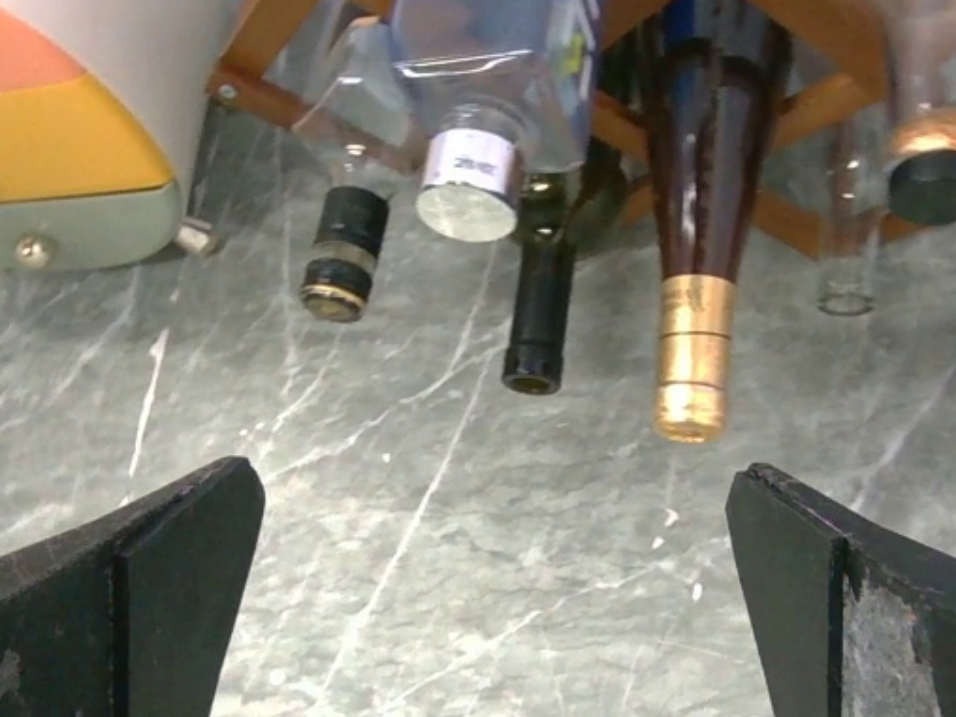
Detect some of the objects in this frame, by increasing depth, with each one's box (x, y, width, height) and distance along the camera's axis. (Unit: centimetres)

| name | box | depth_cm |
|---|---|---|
| clear glass bottle | [294, 15, 128, 307] | 35.9 |
| dark green wine bottle | [501, 38, 135, 357] | 40.9 |
| clear glass bottle | [817, 105, 69, 211] | 41.8 |

